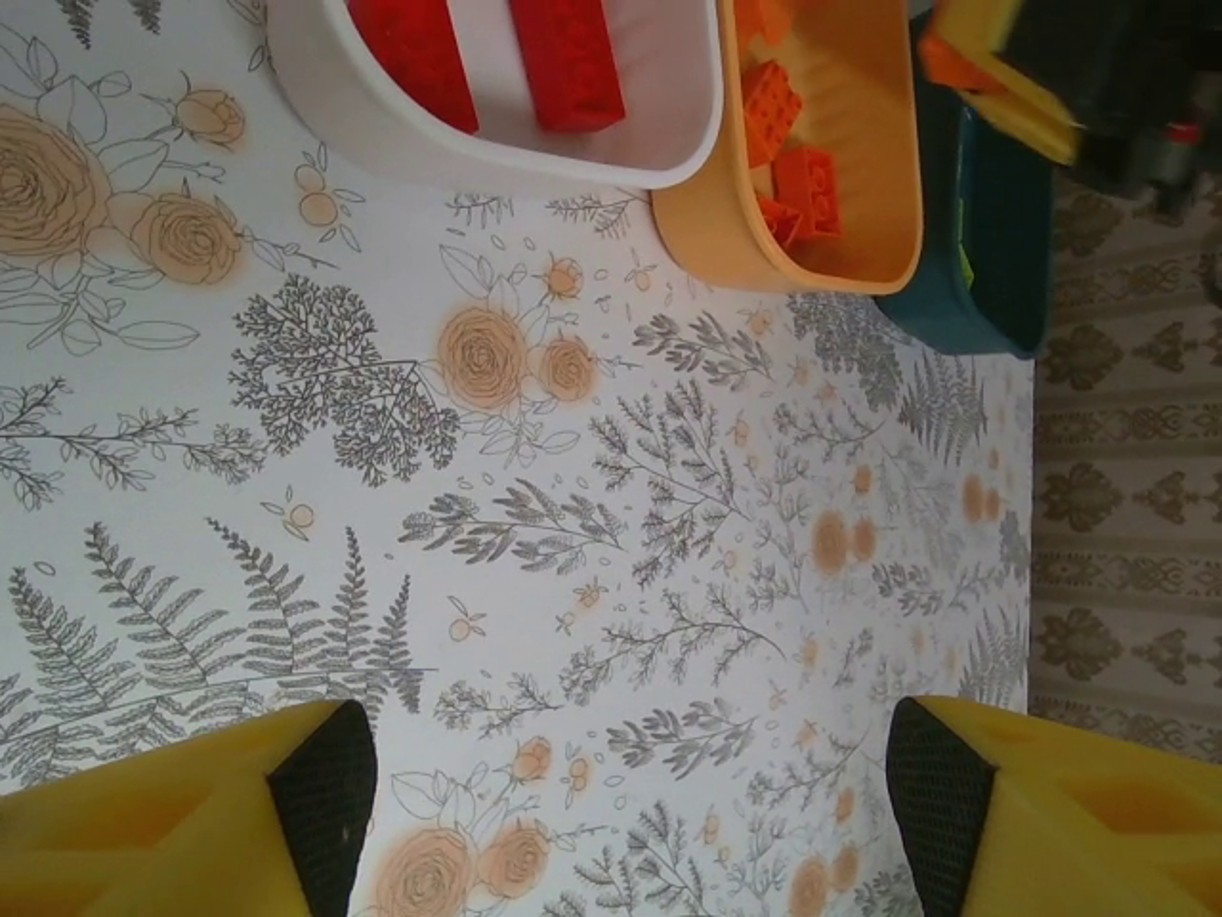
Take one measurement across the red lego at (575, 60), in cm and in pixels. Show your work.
Real size ~ 3.6 cm
Edge pixels: (526, 71), (612, 52)
Apparent size = sqrt((612 - 526)**2 + (71 - 52)**2) = 88 px
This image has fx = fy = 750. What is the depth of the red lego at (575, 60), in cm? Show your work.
Distance = focal length * real size / apparent size = 750 * 3.6 / 88 = 30.7 cm
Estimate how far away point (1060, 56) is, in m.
0.239
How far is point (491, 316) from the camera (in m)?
0.293
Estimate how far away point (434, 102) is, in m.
0.249
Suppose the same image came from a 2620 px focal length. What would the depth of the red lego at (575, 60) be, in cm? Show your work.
Distance = focal length * real size / apparent size = 2620 * 3.6 / 88 = 107.2 cm
